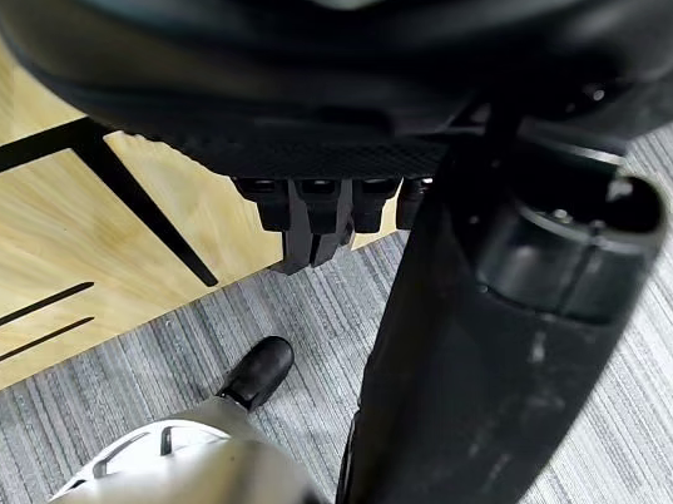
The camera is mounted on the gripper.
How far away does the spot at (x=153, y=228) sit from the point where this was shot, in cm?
Close to 30.3 cm.
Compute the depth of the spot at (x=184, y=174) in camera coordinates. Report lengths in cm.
About 25.8 cm.
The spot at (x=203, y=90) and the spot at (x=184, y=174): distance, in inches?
Just about 8.7 in.
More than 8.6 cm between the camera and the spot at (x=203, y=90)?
no
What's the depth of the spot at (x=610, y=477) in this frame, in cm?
Approximately 61.0 cm.
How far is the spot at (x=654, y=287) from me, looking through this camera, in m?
I'd estimate 0.707 m.
